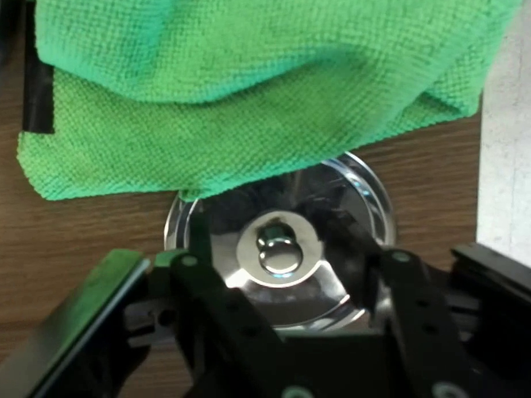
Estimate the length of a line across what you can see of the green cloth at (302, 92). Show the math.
Actual size ≈ 16.2 cm
Edge pixels: (54, 92), (480, 92)
Size in pixels = 480 - 54 = 426 px
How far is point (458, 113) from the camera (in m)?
0.162
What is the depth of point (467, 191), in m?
0.177
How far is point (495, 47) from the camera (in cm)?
14.5
